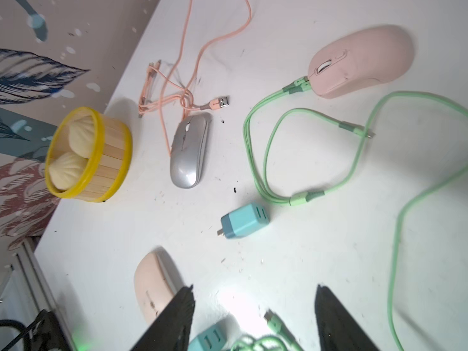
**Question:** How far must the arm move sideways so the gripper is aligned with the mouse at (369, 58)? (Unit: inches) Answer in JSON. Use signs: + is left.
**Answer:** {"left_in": -4.7}

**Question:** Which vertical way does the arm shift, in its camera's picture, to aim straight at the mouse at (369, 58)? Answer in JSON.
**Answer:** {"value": "up"}

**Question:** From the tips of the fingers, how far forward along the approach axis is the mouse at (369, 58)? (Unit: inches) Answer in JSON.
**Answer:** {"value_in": 7.6}

